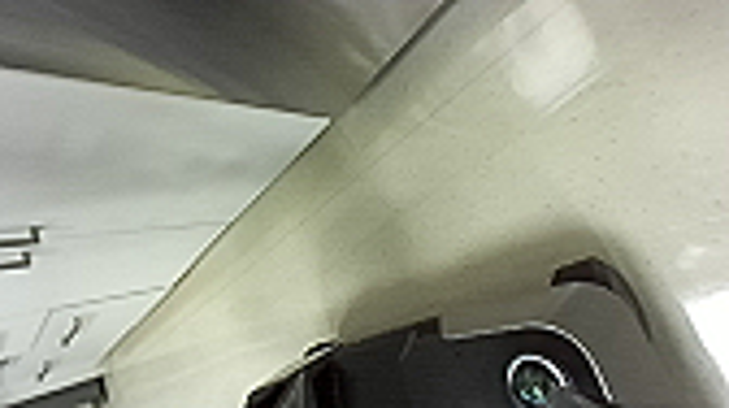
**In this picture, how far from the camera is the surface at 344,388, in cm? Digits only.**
65.8

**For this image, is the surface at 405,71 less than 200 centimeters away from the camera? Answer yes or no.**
Yes.

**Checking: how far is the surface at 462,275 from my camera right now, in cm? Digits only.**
73.8

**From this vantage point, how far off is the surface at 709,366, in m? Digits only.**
0.508

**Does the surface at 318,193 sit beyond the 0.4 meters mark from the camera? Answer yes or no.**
Yes.

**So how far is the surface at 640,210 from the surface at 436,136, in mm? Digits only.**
356

